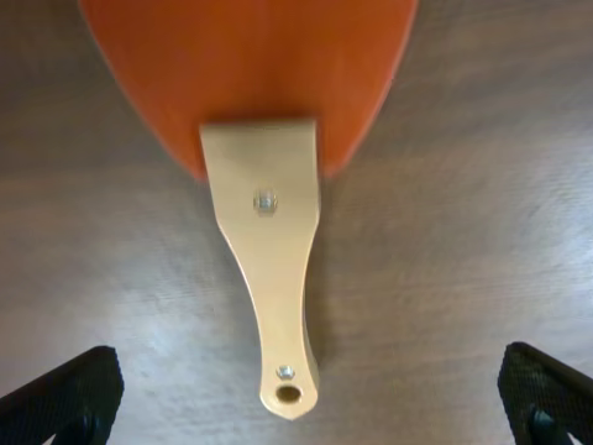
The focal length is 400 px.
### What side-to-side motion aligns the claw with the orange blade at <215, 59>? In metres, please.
left by 0.027 m

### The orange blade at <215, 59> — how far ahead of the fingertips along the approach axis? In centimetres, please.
approx. 5.2 cm

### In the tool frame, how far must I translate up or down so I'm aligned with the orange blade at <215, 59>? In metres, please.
up by 0.064 m

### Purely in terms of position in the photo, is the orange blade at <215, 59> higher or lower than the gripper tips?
higher

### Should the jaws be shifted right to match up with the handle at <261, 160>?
no

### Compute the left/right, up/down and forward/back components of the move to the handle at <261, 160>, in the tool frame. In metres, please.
left by 0.015 m, up by 0.036 m, forward by 0.045 m

